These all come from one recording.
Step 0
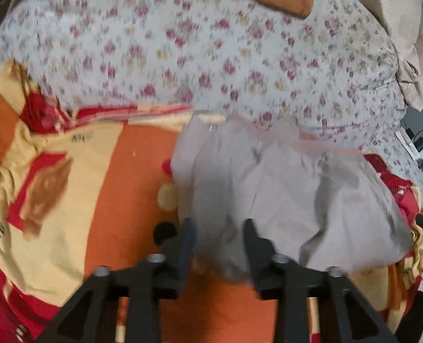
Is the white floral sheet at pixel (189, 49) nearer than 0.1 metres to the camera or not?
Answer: nope
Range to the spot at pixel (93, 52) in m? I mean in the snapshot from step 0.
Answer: 0.277
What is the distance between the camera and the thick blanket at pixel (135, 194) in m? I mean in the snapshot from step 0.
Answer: 0.217
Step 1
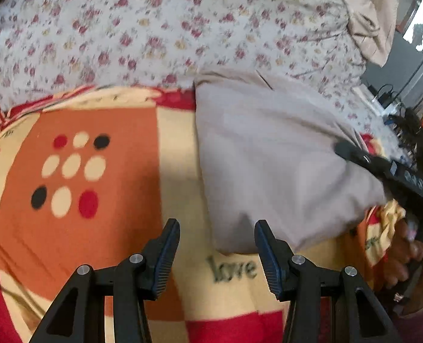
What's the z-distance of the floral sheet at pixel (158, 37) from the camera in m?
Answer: 0.309
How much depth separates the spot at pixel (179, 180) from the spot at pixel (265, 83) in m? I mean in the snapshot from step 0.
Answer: 0.133
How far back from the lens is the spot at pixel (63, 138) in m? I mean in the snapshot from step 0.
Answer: 0.261
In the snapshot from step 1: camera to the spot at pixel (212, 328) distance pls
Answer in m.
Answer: 0.133
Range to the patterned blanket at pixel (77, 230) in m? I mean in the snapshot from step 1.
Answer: 0.153
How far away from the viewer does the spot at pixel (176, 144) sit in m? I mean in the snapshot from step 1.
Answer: 0.266
